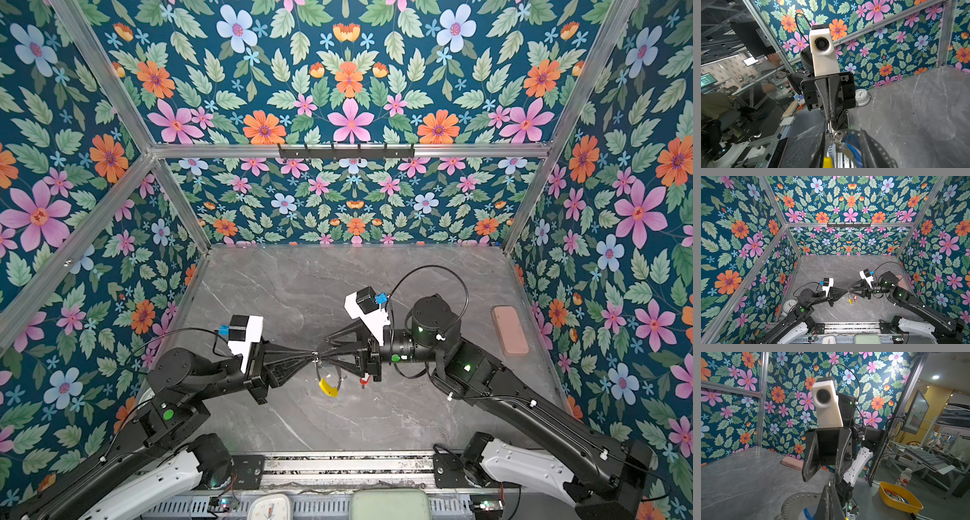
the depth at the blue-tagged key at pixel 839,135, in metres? 0.10 m.
